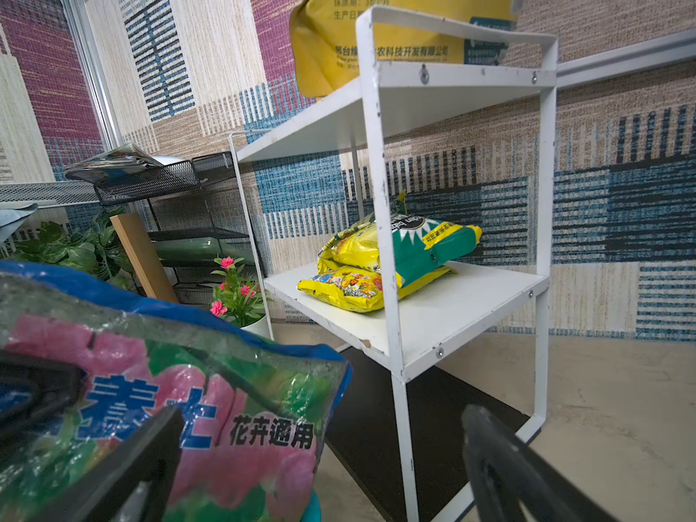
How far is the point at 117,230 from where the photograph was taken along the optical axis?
0.48 meters

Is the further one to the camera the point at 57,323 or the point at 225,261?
the point at 225,261

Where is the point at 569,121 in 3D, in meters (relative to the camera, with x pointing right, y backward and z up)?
(0.336, -0.481, 0.200)

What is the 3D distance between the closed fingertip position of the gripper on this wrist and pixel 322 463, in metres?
0.30

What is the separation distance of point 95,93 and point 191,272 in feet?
1.71

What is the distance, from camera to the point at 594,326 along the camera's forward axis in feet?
1.79

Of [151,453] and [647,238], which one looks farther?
[647,238]

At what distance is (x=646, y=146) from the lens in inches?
18.22

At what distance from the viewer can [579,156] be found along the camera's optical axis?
19.31 inches

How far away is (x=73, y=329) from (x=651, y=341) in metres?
0.74

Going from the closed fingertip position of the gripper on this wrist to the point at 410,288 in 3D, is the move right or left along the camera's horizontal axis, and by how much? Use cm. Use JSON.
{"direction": "right", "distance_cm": 7.0}

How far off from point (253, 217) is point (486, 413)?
0.70 meters

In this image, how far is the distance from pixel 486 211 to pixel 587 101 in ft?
0.64

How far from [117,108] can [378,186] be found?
0.93 m

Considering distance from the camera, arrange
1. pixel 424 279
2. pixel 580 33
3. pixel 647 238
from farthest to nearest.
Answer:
pixel 647 238
pixel 580 33
pixel 424 279

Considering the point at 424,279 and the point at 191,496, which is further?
the point at 424,279

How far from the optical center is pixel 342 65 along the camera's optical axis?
20.7 centimetres

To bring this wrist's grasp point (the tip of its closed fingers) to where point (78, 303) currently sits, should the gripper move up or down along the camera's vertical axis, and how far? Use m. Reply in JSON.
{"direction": "up", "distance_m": 0.033}

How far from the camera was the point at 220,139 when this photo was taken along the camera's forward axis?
0.67 meters

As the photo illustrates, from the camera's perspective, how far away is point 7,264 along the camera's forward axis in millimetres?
104

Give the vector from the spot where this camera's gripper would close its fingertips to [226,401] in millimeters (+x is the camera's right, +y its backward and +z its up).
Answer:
(-58, -57, -20)

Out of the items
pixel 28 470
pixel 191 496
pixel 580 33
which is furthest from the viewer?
pixel 580 33

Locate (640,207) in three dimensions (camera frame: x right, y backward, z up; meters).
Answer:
(0.439, -0.485, 0.075)

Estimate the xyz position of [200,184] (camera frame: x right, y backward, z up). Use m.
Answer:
(-0.344, -0.649, 0.164)

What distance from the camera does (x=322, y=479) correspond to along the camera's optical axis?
0.33 meters

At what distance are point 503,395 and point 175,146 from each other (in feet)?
2.77

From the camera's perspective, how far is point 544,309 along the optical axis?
0.32 meters
